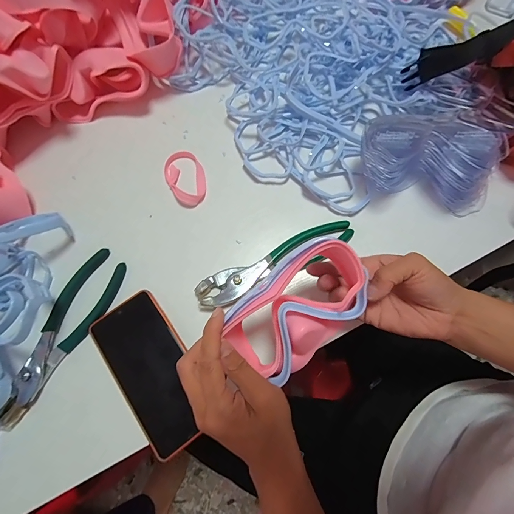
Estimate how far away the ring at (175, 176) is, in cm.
40.2
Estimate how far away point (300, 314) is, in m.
0.243
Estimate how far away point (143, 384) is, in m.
0.320
